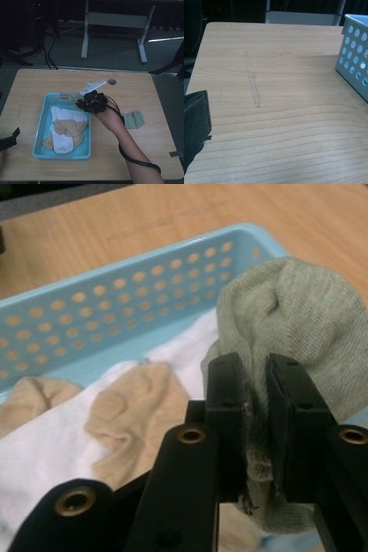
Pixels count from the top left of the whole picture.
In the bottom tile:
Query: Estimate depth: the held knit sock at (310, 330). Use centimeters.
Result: Around 9.5 cm.
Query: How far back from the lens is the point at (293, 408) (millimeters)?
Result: 72 mm.
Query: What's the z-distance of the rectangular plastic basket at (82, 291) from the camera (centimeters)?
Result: Somewhere near 24.5 cm.
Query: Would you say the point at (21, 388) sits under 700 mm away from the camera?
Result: Yes
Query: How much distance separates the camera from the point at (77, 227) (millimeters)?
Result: 391 mm.
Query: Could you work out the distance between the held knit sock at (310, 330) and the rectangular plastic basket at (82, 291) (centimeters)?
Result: The distance is about 18.9 cm.
